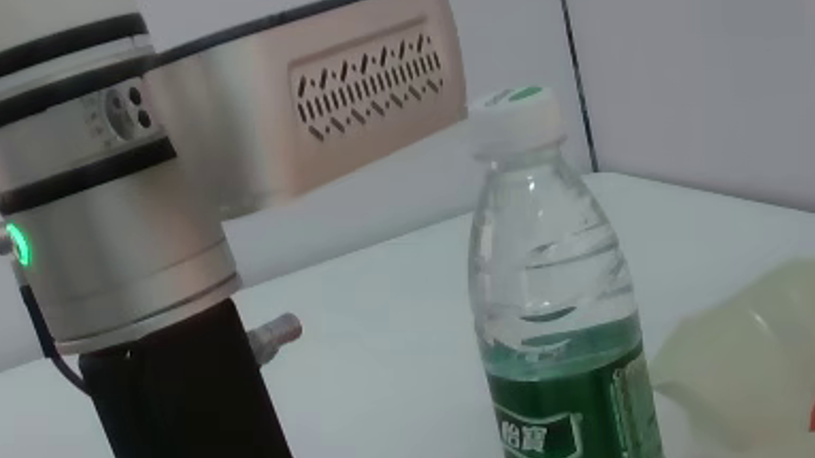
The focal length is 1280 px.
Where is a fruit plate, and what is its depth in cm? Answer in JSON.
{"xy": [745, 361], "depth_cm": 53.5}
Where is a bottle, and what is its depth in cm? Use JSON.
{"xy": [552, 295], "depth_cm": 44.6}
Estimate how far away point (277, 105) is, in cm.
32.0
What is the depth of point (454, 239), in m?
0.972
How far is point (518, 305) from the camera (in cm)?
45.1
